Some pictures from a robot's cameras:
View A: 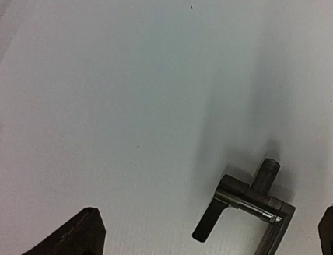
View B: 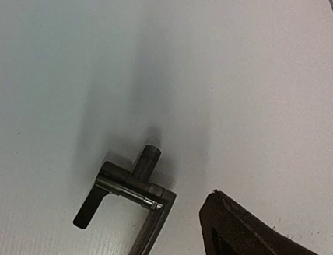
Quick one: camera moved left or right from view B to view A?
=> Left.
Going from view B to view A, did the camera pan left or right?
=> Left.
